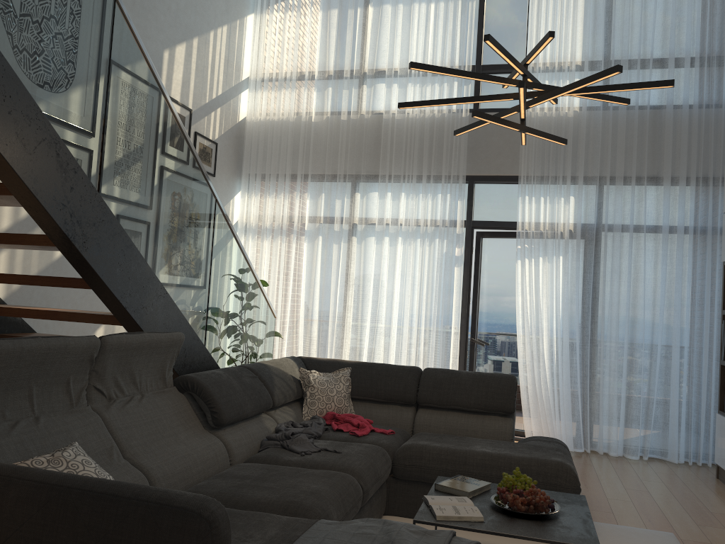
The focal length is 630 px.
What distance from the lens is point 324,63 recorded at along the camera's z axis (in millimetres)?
6306

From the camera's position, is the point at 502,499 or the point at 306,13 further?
the point at 306,13

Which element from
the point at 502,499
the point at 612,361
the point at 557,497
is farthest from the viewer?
the point at 612,361

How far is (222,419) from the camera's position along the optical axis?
310 centimetres

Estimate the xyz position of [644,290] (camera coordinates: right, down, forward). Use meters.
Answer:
(2.44, 0.16, 5.42)

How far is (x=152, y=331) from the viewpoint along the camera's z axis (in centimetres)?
292

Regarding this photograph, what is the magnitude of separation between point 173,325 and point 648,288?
4162mm

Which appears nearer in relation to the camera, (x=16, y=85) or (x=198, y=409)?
(x=16, y=85)

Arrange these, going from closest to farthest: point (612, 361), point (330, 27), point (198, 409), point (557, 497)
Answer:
1. point (557, 497)
2. point (198, 409)
3. point (612, 361)
4. point (330, 27)

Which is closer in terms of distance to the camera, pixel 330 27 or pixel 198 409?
pixel 198 409

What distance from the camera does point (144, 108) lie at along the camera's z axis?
3.06m

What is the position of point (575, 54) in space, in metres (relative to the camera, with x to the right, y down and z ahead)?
(1.93, -1.97, 5.68)

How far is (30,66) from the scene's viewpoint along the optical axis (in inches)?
93.1

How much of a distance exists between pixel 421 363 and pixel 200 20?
373 centimetres

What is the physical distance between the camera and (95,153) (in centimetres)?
273

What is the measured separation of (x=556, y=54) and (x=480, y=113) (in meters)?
3.63

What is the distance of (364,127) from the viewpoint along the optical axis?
631 cm

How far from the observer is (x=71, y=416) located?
2388 millimetres

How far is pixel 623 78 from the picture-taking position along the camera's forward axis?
18.3 feet

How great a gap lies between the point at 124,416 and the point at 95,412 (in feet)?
0.44

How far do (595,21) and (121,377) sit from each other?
509cm

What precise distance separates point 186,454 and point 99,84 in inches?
65.3

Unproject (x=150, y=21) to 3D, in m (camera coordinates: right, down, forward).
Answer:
(-1.68, -1.98, 4.98)
